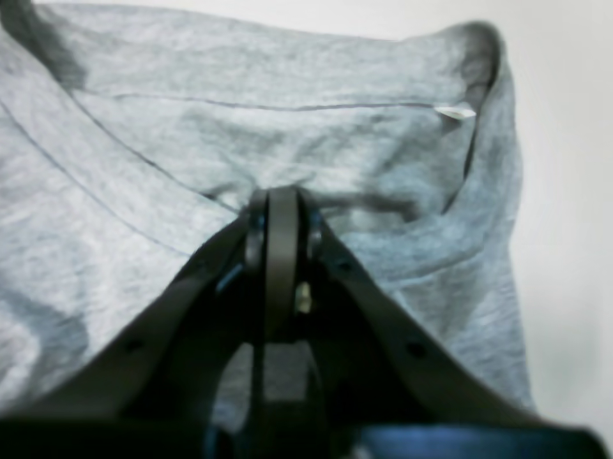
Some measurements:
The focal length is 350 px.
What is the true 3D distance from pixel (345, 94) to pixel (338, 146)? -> 2.3 cm
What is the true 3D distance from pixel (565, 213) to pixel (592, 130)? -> 4.9 cm
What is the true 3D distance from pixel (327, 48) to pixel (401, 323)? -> 12.2 cm
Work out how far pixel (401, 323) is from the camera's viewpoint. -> 7.0 cm
